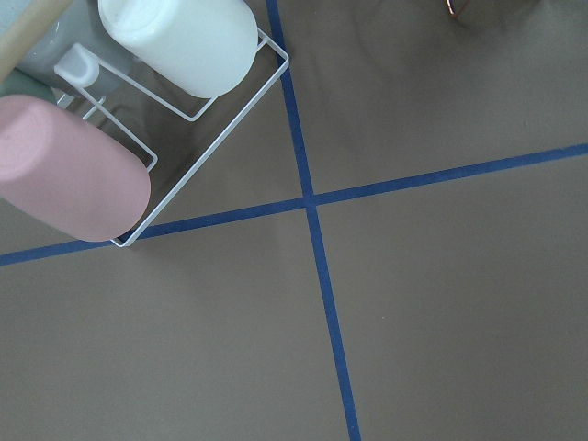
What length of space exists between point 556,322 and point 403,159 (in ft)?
0.661

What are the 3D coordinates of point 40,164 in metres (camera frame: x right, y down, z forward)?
(-0.144, -0.033, 0.241)

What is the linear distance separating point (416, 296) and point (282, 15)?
28.6 cm

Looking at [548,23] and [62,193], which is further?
[548,23]

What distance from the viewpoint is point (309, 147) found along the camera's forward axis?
39.2cm

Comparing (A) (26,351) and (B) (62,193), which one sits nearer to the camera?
(B) (62,193)

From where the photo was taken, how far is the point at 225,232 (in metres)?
0.392

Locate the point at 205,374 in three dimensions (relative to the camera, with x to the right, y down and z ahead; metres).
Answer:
(-0.081, 0.138, 0.389)

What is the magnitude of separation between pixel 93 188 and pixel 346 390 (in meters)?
0.272

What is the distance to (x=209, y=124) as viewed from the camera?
0.393 meters

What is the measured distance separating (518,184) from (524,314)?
11.8 centimetres

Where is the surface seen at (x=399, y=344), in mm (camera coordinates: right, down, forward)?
(95, 110, 387)

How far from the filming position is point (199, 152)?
15.47 inches

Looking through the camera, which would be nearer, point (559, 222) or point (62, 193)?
point (62, 193)

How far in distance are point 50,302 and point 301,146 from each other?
27.3cm

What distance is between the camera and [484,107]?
1.282 feet

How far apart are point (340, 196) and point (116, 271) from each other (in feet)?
0.712

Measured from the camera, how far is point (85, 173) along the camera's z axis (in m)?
0.270

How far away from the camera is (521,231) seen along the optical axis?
0.388 meters

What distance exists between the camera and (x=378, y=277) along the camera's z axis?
0.389 m

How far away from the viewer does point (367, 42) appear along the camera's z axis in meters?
0.394
